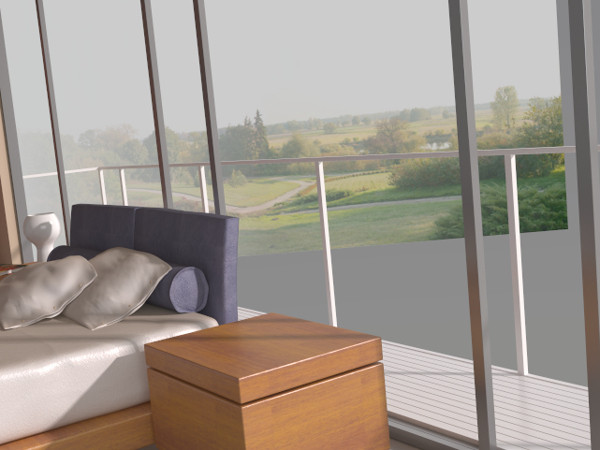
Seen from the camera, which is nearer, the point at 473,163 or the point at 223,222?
the point at 473,163

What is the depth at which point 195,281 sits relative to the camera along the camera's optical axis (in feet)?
11.0

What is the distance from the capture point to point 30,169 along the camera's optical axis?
23867mm

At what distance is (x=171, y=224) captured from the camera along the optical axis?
3.67 meters

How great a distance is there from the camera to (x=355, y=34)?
23.0 m

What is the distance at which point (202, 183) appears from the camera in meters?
5.79

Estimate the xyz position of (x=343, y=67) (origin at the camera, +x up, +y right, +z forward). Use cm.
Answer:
(434, 118, 2310)

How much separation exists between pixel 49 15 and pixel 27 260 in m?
18.3

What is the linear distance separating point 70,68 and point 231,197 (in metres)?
5.91

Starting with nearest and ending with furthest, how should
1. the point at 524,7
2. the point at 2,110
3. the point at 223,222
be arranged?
the point at 223,222, the point at 2,110, the point at 524,7

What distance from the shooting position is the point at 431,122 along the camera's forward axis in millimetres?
23177

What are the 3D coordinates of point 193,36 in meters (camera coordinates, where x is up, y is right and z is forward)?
(5.30, -3.00, 23.18)

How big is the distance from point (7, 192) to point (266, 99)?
1697cm

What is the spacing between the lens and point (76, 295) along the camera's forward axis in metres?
3.47

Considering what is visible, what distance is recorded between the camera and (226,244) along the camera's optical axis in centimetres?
332

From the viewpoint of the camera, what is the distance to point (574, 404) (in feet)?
11.0

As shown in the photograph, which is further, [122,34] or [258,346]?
[122,34]

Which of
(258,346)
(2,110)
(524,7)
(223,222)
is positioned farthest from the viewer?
(524,7)

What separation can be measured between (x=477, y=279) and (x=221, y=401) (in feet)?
3.19

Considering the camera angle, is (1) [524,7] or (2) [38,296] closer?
(2) [38,296]

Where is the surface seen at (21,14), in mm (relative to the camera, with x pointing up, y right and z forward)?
(6018, -7962, 23312)

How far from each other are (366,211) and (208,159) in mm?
4729

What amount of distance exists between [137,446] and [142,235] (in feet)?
4.00
